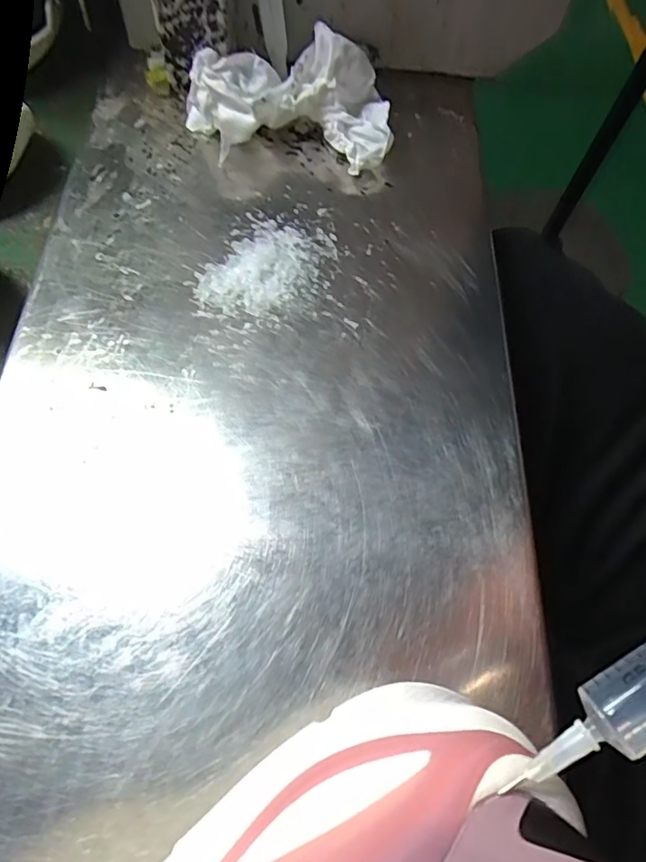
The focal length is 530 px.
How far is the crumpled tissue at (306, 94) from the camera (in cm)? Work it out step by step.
Edge pixels: (186, 103), (389, 103)
Actual size ≈ 11.4 cm
Size in pixels = 389 - 186 = 203 px
Distance = focal length × actual size / size in pixels = 530 × 11.4 / 203 = 29.8 cm
